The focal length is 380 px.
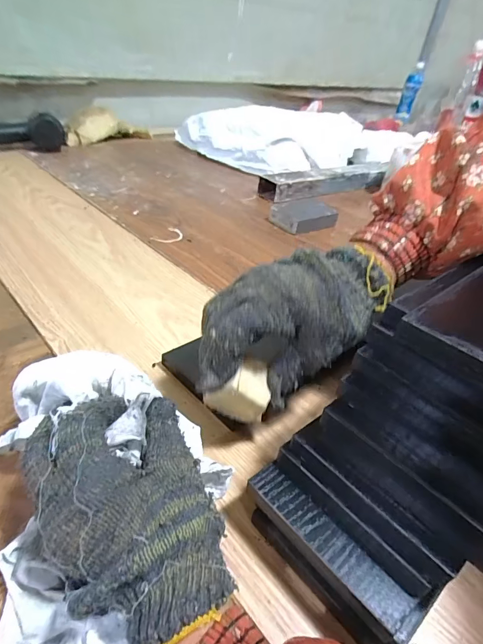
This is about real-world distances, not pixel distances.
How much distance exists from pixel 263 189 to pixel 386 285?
59.0 cm

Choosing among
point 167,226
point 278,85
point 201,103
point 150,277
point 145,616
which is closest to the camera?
point 145,616

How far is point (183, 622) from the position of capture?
15.0 centimetres

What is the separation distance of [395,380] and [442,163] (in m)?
0.16

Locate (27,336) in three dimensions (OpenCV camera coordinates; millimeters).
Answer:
(-213, 16, 366)

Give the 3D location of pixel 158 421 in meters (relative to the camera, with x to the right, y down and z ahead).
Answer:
(-0.049, 0.059, 0.214)

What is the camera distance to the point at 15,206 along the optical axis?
61.8 cm

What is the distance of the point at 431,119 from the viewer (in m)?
1.42

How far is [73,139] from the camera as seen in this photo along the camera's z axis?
0.97 meters

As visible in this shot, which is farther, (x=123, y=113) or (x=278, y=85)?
(x=278, y=85)

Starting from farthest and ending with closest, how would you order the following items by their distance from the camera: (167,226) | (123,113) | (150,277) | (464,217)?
(123,113) → (167,226) → (150,277) → (464,217)

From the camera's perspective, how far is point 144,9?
3.735 ft

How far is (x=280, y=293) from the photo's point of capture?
23.6cm

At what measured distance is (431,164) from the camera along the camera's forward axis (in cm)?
27.2

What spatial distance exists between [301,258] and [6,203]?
58.0 cm

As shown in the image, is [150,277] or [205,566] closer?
[205,566]

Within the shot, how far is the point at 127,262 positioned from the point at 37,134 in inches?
23.41

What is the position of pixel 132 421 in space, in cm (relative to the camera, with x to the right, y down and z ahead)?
(-6.2, 5.7, 20.6)

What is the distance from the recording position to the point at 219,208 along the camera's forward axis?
2.346 feet

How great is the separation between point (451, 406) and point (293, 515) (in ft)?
0.34

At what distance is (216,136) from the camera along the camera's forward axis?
969mm

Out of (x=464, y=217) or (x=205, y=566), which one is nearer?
(x=205, y=566)

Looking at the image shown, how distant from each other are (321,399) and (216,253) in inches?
12.12
